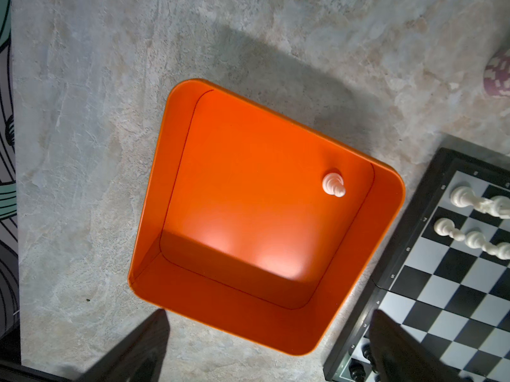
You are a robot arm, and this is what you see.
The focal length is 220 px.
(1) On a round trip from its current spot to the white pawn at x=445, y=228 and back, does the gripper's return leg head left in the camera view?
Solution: Yes
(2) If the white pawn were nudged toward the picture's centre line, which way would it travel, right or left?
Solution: Left
